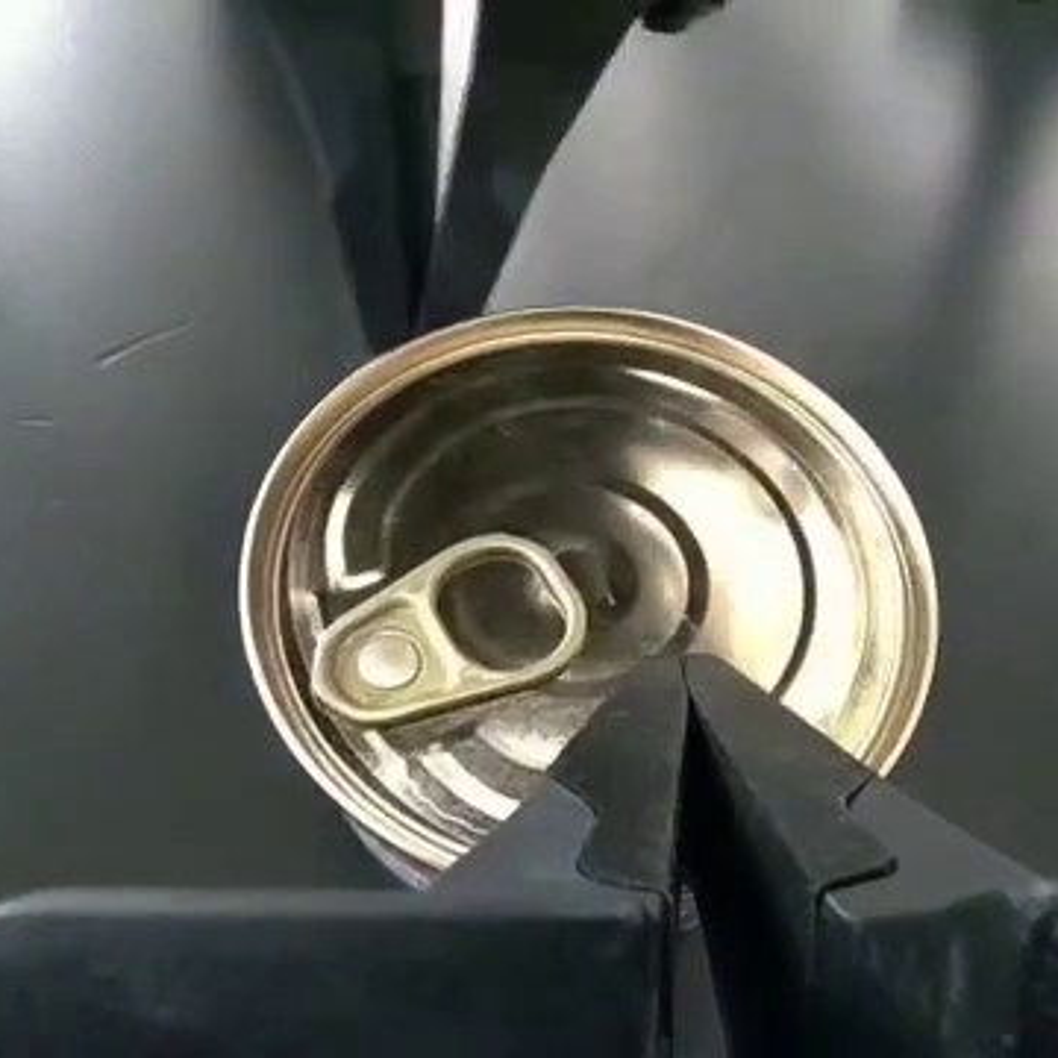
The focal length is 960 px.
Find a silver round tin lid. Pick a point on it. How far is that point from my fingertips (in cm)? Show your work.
Where the fingertips would meet: at (688, 705), depth ≈ 11.0 cm
Silver round tin lid: at (589, 436), depth ≈ 13.0 cm
Forward = object depth - fingertip depth = 13.0 - 11.0 = 2.0 cm
Right of the fingertips ≈ -1.2 cm
Down from the fingertips ≈ -3.3 cm
Total distance = √(forward² + right² + down²) = √(2.0² + (-1.2)² + (-3.3)²) = 4.0 cm
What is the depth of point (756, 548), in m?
0.124
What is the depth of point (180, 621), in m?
0.151
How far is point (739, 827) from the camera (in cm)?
7.8
